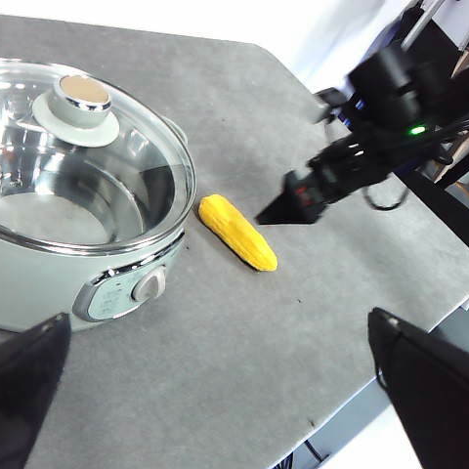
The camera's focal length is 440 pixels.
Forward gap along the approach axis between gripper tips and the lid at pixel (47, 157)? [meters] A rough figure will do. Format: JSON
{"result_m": 0.35}
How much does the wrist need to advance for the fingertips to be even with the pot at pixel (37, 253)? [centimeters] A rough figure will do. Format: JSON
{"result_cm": 17}
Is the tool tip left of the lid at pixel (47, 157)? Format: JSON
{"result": false}
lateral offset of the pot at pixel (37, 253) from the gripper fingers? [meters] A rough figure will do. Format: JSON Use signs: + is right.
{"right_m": -0.13}
